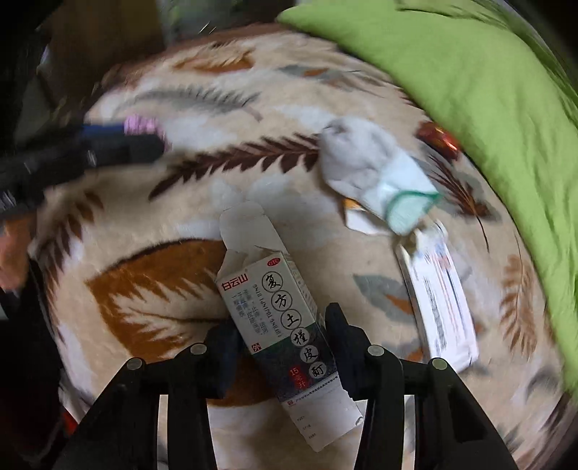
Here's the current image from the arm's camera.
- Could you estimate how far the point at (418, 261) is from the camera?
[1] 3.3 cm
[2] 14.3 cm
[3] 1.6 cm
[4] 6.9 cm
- [2]
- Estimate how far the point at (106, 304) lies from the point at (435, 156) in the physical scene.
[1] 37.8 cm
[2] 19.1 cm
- [1]
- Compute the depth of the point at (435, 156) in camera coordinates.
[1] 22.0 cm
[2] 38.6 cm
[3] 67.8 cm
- [1]
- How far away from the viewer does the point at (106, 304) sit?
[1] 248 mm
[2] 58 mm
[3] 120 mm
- [3]
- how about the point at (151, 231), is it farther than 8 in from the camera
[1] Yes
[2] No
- [2]
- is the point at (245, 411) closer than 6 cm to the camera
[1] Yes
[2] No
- [2]
